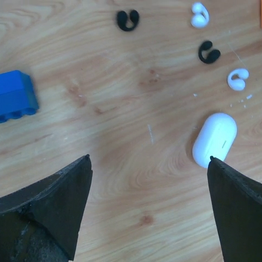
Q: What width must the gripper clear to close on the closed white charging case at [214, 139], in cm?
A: around 3.9 cm
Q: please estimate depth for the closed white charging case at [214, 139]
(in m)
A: around 0.267 m
